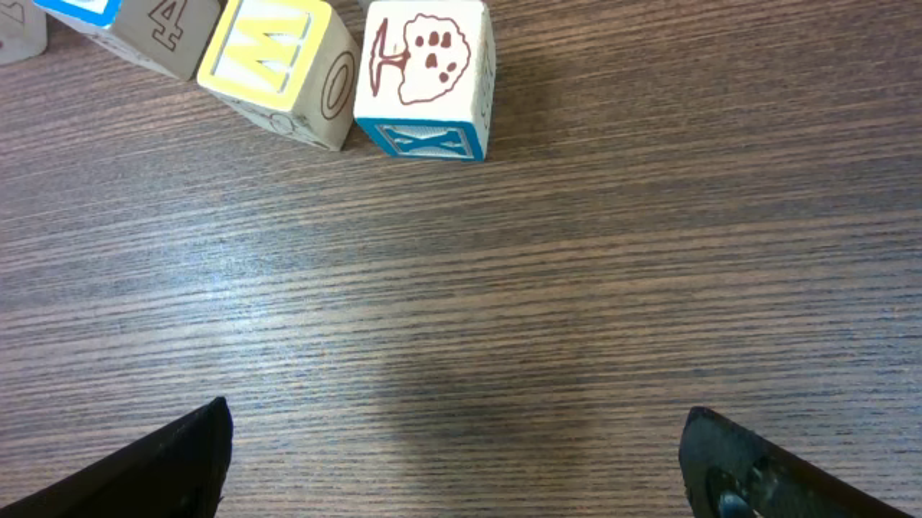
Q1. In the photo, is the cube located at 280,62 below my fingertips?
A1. No

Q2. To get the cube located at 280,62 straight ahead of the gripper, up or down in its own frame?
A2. up

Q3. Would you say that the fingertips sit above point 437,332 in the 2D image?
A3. No

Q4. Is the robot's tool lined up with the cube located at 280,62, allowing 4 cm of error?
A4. No

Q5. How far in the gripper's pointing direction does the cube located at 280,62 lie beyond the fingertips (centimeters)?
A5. 5.8

